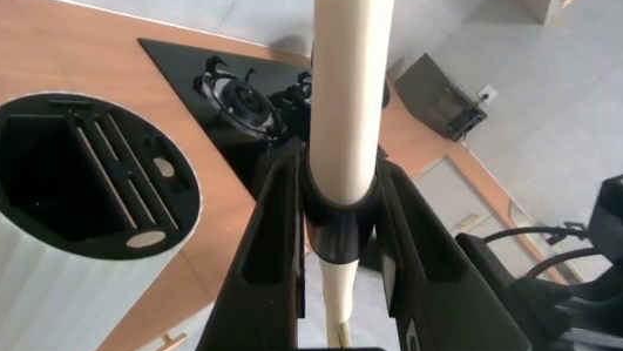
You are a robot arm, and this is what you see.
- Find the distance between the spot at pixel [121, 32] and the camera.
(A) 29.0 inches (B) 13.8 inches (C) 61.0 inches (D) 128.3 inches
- A
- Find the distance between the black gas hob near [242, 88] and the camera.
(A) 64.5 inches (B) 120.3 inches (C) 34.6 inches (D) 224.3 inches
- C
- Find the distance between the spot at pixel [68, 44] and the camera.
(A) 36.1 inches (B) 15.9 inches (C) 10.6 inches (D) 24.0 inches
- D
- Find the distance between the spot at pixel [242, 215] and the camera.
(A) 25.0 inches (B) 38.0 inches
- A
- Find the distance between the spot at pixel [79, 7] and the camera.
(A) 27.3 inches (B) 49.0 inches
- A
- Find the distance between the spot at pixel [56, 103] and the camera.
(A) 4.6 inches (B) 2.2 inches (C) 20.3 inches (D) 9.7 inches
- D
